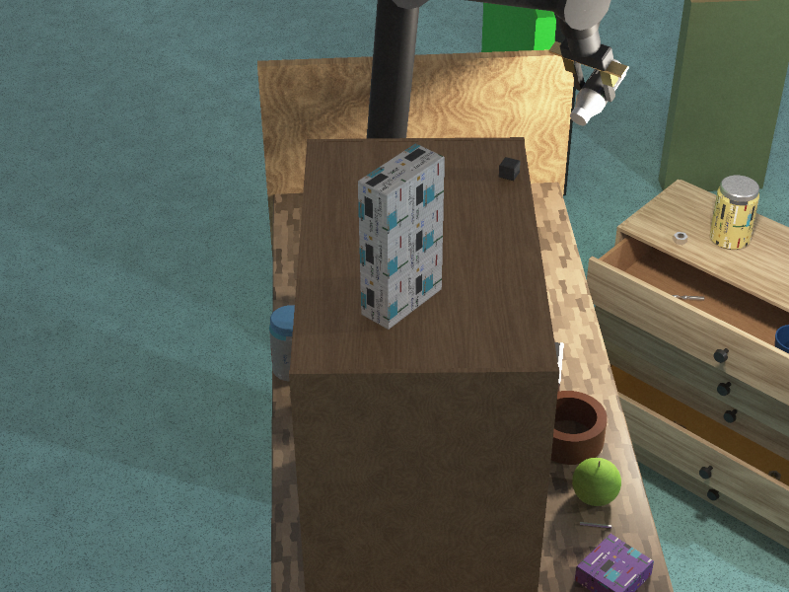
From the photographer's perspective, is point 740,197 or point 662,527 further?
point 662,527

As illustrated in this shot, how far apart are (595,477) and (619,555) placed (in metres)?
0.120

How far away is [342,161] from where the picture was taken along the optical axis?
1607mm

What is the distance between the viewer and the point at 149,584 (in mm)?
2885

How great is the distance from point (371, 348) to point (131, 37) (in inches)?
142.86

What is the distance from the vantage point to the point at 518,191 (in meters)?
1.557

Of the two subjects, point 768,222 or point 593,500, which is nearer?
point 593,500

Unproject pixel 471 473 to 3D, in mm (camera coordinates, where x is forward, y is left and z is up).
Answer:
(1413, -81, -185)

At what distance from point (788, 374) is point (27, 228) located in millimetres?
2255

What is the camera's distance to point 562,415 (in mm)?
2022

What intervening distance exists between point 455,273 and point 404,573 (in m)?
0.348

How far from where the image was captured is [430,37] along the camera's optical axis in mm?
4715

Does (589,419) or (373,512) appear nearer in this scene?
(373,512)

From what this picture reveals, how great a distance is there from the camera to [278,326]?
2032 millimetres

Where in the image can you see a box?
(400, 235)

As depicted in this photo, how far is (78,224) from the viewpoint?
12.738 feet

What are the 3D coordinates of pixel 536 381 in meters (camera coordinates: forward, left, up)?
(1.330, -0.139, -0.084)

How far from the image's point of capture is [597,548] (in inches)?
70.96
